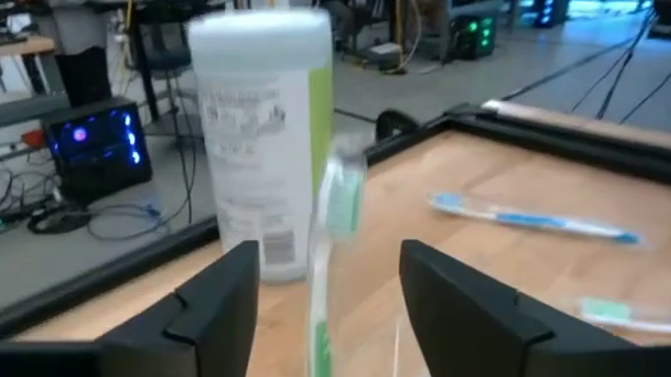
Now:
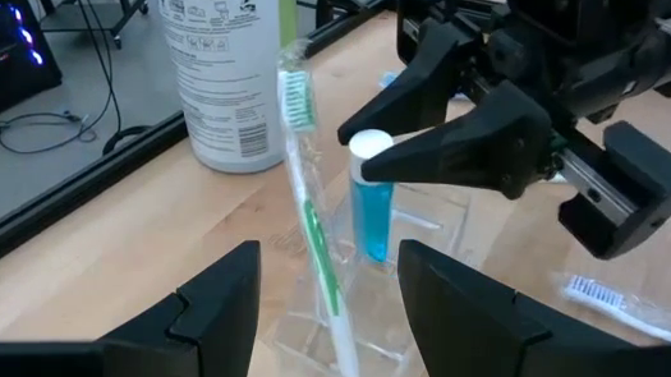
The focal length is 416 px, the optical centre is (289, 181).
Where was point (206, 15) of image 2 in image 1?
[236, 122]
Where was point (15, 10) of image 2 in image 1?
[127, 117]
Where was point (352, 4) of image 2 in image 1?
[410, 123]
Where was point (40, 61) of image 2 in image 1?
[137, 160]
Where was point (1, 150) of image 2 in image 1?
[87, 234]
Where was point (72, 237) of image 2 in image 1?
[82, 328]
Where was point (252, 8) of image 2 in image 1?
[281, 116]
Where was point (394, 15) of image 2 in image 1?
[455, 136]
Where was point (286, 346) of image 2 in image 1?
out of view
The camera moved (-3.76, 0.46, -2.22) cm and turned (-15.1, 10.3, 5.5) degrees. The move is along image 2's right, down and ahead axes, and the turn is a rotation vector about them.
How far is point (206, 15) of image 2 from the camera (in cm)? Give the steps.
In image 1: (236, 122)
Lens distortion: small
Without the rotation = (236, 122) rotated by (15.1, -10.3, -5.5) degrees = (138, 8)
Disparity in x = 138 - 206 = -68 px
Pixels from centre = 138 - 289 = -151 px
Depth = (focal length * move right - pixels from centre * move ahead) / disparity = (416 * (-3.76) - (-151) * (-2.22)) / (-68) = (-1564.16 - 335.22) / (-68) = -1899.38 / (-68) = 27.9 cm
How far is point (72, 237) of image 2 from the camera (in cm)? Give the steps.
In image 1: (82, 328)
Lens distortion: small
Without the rotation = (82, 328) rotated by (15.1, -10.3, -5.5) degrees = (7, 245)
Disparity in x = 7 - 72 = -65 px
Pixels from centre = 7 - 289 = -282 px
Depth = (focal length * move right - pixels from centre * move ahead) / disparity = (416 * (-3.76) - (-282) * (-2.22)) / (-65) = (-1564.16 - 626.04) / (-65) = -2190.2 / (-65) = 33.7 cm
